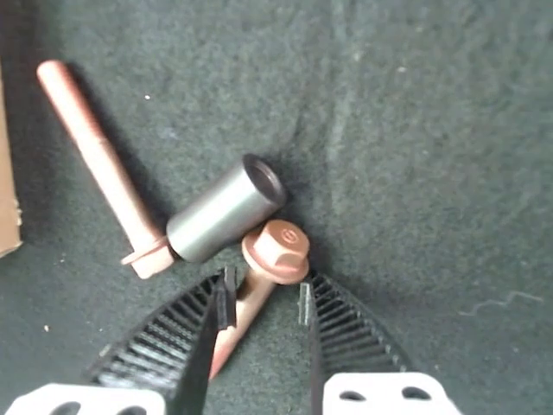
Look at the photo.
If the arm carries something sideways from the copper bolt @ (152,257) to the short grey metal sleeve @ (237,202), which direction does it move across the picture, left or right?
right
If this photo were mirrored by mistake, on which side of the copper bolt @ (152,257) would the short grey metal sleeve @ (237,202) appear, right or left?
left
